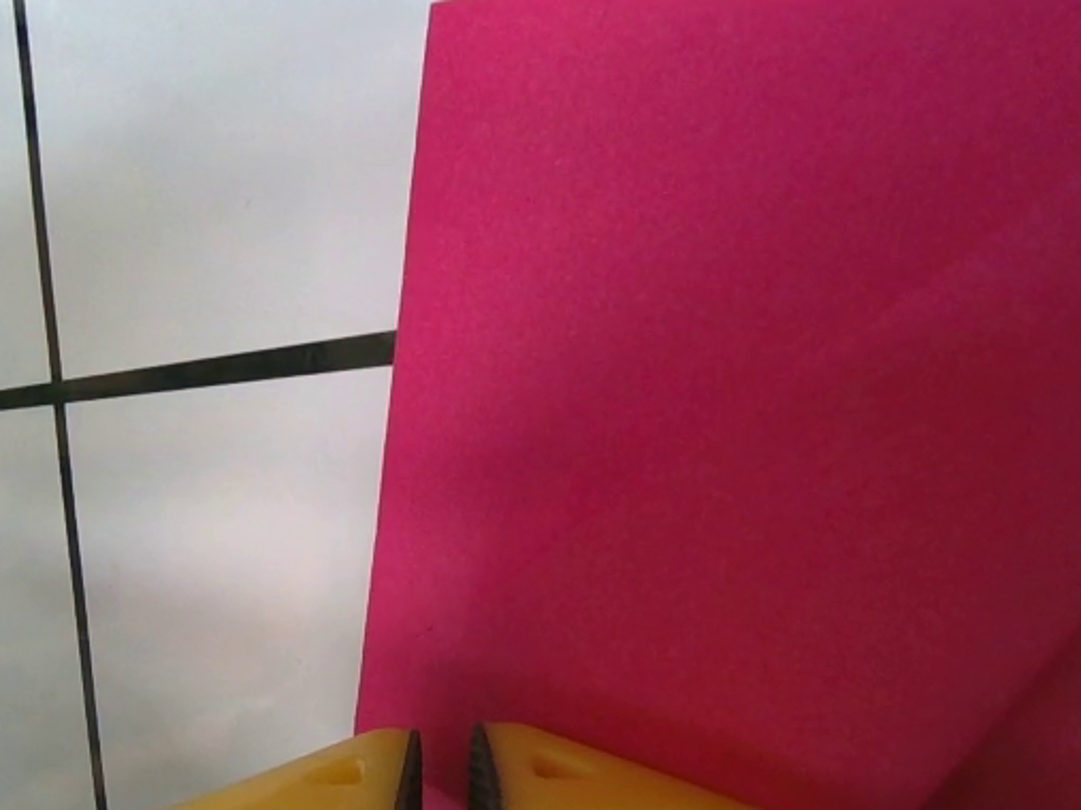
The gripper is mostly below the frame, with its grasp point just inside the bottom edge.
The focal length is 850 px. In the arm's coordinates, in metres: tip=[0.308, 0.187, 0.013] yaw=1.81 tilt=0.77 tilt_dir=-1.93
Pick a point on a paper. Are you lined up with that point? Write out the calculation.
Paper: pixel (747, 489)
Going straight down, the gripper lands at: (454, 769)
Gap right in the picture ≈ 0.033 m
Gap up in the picture ≈ 0.033 m
Picture right, in the arm's axes = (cos(yaw), sin(yaw)) = (cos(1.81), sin(1.81)) = (-0.237, 0.972)
Picture up, in the arm's axes = (-sin(yaw), cos(yaw)) = (-0.972, -0.237)
Move = gap right × picture right + gap up × picture up = 0.033 × (-0.237, 0.972) + 0.033 × (-0.972, -0.237) = (-0.040, 0.024) m
Target = tip + move = (0.308, 0.187) + (-0.040, 0.024) = (0.268, 0.211) m
Distance to move = √((-0.040)² + 0.024²) = 0.047 m
Lined up (within 0.02 m)? 0.047 ≥ 0.02, so no
